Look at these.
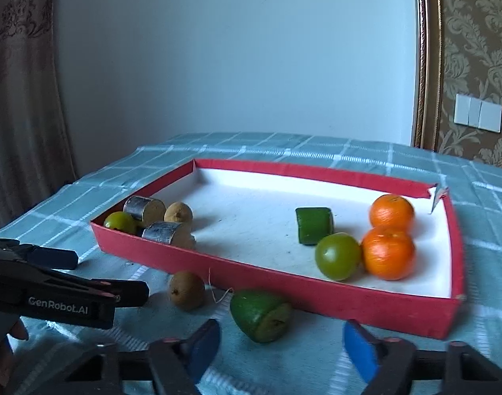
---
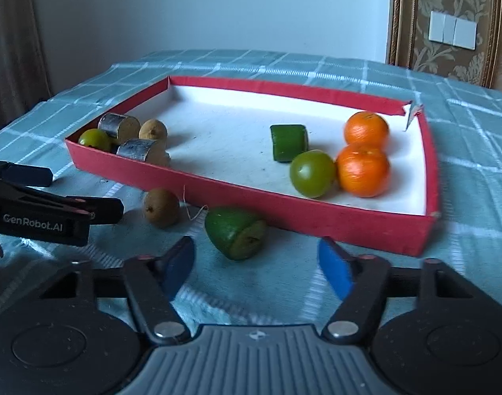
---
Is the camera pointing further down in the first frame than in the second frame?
No
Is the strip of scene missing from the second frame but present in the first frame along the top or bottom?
Top
